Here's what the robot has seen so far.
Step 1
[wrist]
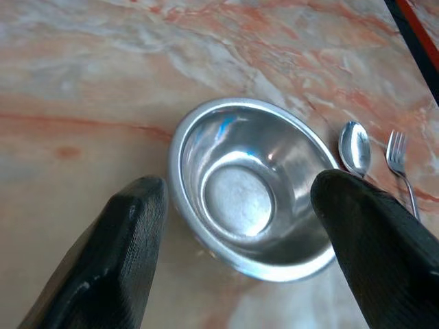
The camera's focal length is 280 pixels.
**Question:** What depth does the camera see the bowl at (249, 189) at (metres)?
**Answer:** 0.215

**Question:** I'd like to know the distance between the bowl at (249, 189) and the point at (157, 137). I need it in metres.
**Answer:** 0.080

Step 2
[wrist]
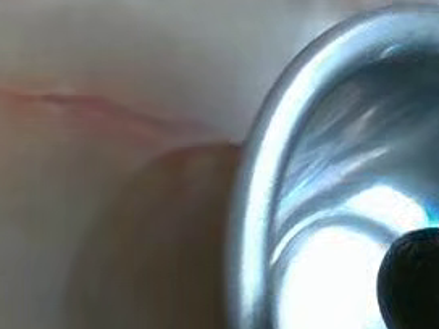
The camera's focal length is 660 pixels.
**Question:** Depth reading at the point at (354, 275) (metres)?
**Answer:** 0.161

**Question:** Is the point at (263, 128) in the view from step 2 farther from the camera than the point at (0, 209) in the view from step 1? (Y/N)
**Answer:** N

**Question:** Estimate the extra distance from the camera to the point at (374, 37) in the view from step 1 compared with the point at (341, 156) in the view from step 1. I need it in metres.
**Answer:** 0.200

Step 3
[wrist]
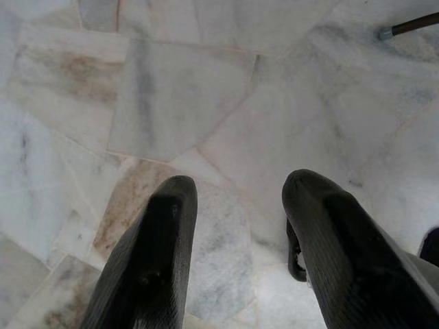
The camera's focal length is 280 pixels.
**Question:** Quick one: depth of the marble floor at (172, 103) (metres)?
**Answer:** 0.745

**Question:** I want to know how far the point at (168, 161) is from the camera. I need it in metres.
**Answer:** 0.735

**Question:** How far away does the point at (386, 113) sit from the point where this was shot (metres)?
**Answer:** 0.668

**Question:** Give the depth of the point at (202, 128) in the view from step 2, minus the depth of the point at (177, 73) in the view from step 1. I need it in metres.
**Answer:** -0.098

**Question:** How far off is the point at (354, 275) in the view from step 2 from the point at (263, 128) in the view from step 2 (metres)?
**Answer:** 0.061

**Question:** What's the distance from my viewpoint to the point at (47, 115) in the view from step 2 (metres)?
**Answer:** 0.137

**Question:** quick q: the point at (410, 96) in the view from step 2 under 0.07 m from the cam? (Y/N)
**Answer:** N

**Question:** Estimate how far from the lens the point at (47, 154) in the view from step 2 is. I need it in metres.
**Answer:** 0.133

